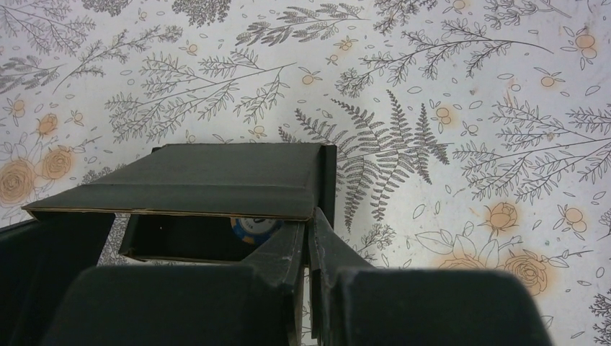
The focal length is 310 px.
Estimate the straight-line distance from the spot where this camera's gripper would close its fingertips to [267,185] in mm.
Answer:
24

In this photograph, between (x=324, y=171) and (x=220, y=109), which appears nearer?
(x=324, y=171)

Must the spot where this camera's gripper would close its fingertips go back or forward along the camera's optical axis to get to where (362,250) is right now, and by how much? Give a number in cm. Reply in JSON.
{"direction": "forward", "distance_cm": 6.9}

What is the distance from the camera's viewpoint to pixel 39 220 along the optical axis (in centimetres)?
13.1

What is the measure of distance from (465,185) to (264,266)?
0.607ft

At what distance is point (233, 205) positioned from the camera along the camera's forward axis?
0.125 metres

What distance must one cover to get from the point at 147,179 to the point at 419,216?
173 millimetres

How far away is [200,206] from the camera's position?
0.410 ft

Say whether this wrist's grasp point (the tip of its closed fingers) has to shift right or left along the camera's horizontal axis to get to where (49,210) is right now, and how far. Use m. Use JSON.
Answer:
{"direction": "left", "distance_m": 0.108}

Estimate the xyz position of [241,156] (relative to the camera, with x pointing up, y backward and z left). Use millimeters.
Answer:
(13, -198, 42)

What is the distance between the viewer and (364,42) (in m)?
0.250

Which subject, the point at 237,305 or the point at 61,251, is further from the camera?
the point at 61,251

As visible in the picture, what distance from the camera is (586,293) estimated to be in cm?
19.6

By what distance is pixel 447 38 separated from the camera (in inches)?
9.52

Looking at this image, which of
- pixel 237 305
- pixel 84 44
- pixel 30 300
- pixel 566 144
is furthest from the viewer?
pixel 84 44

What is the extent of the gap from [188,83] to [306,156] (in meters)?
0.138

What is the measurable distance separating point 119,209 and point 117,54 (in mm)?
218

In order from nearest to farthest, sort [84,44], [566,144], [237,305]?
[237,305] → [566,144] → [84,44]

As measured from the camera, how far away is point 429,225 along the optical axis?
0.708 feet

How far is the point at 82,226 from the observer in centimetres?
14.8

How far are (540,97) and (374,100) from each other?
11.9 cm

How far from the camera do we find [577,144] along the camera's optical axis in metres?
0.214

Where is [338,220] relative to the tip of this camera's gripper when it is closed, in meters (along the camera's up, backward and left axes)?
(-0.013, -0.075, -0.022)

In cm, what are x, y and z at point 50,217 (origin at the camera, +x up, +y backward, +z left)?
(-1.8, -13.4, 11.3)

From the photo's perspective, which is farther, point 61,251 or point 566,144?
point 566,144

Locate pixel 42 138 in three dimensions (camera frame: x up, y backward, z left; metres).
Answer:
(0.034, -0.270, 0.234)

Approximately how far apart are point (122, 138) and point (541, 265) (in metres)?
0.327
